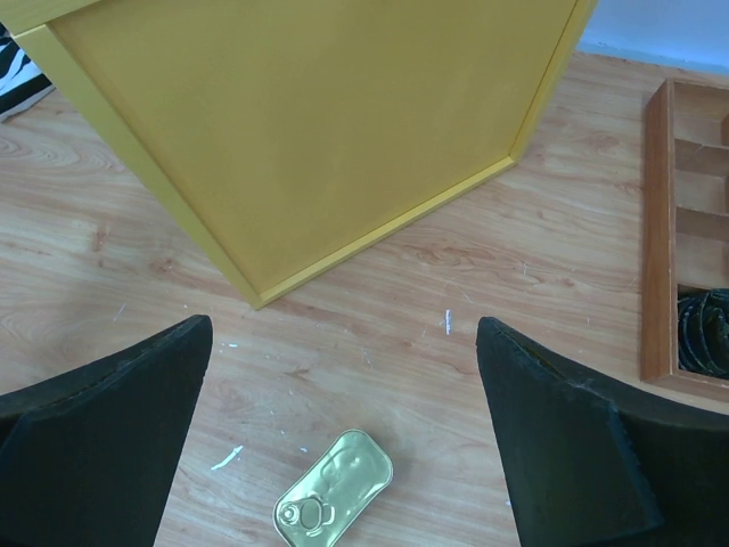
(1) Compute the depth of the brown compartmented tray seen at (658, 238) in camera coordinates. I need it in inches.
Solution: ~17.6 in
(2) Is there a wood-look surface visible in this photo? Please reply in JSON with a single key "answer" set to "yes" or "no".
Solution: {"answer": "yes"}
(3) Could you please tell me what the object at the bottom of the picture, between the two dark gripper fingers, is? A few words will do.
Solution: A flat tin with a pull tab
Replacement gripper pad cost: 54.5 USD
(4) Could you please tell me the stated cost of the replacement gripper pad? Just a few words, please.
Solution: 54.5 USD
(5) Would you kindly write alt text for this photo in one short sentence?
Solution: Two dark gripper fingers over a wood-look surface with a metal tin, a large yellow panelled object and a wooden tray.
